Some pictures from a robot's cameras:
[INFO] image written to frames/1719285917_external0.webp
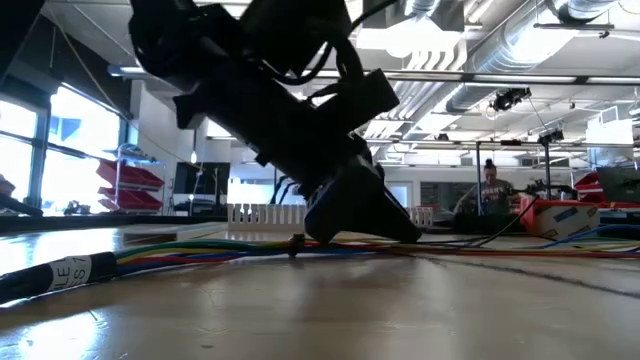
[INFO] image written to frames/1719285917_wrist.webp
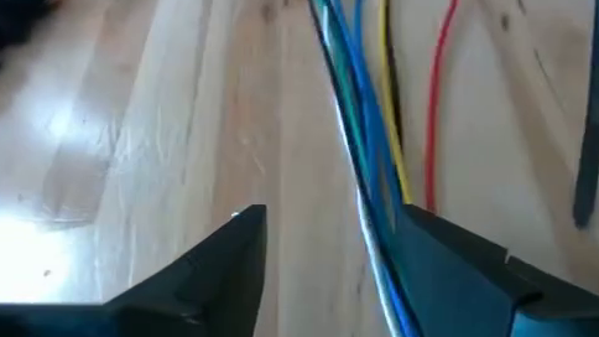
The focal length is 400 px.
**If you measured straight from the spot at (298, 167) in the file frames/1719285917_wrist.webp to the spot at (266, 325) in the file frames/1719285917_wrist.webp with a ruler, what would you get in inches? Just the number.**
2.1

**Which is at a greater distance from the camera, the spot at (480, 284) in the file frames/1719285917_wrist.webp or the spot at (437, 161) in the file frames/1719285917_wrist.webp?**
spot at (437, 161) in the file frames/1719285917_wrist.webp

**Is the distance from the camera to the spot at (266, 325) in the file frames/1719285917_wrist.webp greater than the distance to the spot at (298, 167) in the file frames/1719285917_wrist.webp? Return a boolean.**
false

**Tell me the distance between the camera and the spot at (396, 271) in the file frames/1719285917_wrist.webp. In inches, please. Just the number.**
4.6

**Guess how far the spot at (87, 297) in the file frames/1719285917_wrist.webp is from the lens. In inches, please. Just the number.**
6.0

